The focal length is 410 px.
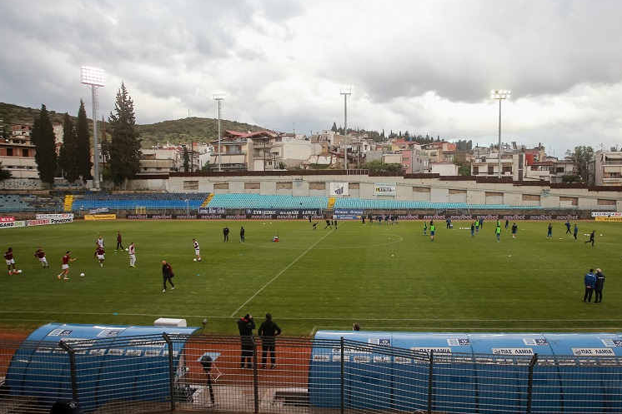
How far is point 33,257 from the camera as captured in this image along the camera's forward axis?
2703cm

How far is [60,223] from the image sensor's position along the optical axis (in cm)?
5315

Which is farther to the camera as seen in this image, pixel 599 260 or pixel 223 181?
pixel 223 181

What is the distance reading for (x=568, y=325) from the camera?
43.1 ft

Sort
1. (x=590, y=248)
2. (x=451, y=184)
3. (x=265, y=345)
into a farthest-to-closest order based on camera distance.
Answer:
(x=451, y=184), (x=590, y=248), (x=265, y=345)

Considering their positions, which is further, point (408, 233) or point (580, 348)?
point (408, 233)

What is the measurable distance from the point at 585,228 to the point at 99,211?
62858mm

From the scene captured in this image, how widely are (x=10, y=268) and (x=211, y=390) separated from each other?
21.2m

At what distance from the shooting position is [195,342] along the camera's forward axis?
686 cm

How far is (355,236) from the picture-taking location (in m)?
37.5

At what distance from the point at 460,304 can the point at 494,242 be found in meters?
18.8

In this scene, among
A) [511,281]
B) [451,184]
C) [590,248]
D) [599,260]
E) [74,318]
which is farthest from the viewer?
[451,184]

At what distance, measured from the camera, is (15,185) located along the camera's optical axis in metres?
73.7

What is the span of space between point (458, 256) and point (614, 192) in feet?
178

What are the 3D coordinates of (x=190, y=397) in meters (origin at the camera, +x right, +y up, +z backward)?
(-2.04, -3.26, -7.08)

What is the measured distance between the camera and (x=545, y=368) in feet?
21.7

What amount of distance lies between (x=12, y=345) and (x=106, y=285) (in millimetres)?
13129

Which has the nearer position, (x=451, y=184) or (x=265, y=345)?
(x=265, y=345)

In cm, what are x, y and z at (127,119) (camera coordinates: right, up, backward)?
(-3303, 1576, -7550)

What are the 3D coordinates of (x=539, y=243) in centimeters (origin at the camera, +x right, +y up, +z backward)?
(1801, -291, -3157)

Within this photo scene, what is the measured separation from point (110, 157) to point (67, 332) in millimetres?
74819

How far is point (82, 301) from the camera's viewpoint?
16893 millimetres

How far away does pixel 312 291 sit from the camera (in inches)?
698
